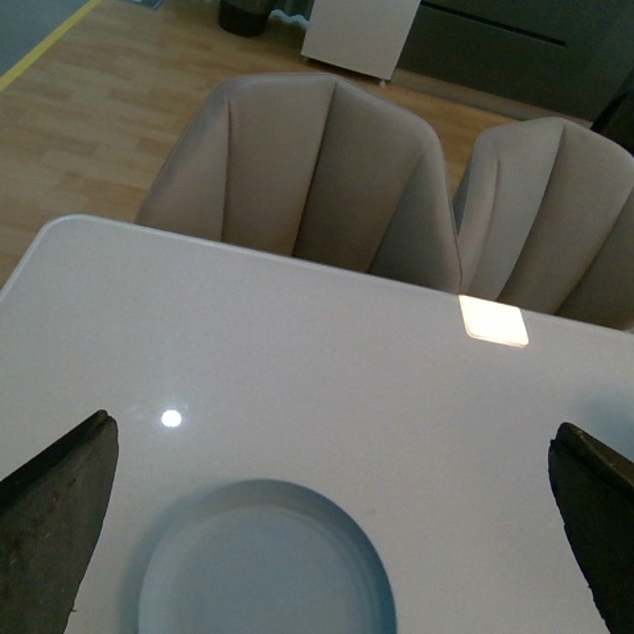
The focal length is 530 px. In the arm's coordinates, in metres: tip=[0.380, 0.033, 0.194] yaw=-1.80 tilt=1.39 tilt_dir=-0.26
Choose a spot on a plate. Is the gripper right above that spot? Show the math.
Plate: pixel (264, 562)
Going straight down, the gripper lands: below the image
Offset right in the image: about 0.057 m
Offset up in the image: about 0.138 m
Image right, in the arm's axes = (cos(yaw), sin(yaw)) = (cos(-1.80), sin(-1.80)) = (-0.227, -0.974)
Image up, in the arm's axes = (-sin(yaw), cos(yaw)) = (0.974, -0.227)
Move = offset right * image right + offset up * image up = 0.057 * (-0.227, -0.974) + 0.138 * (0.974, -0.227) = (0.121, -0.087) m
Target = tip + move = (0.380, 0.033) + (0.121, -0.087) = (0.501, -0.054) m
Length of the move = sqrt(0.121^2 + (-0.087)^2) = 0.149 m
Lined up (within 0.02 m)? 0.149 >= 0.02, so no
